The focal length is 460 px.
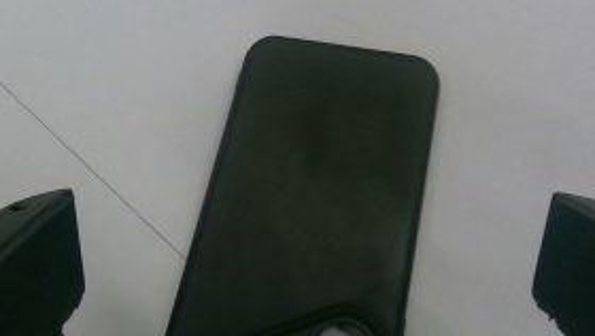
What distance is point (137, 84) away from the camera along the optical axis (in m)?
0.20

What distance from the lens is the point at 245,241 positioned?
164mm

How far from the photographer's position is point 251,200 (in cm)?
16.9

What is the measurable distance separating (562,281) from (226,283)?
0.340ft

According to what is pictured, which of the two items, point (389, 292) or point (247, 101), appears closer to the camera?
point (389, 292)

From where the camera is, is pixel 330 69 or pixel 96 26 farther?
pixel 96 26

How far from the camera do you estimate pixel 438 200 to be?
0.580 ft

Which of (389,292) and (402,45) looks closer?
(389,292)

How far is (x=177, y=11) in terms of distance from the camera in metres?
0.21

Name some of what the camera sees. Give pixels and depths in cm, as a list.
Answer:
- case (313,237): 16.4 cm

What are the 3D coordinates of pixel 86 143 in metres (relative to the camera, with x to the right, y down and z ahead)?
(-0.090, -0.010, 0.190)

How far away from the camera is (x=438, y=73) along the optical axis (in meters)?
0.20

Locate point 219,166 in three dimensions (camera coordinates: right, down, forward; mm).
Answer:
(-30, 0, 175)

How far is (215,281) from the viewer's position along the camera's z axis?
0.16m

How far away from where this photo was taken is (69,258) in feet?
0.28

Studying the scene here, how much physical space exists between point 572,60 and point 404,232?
0.337 ft

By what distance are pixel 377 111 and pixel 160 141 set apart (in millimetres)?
88

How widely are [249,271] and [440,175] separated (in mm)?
81
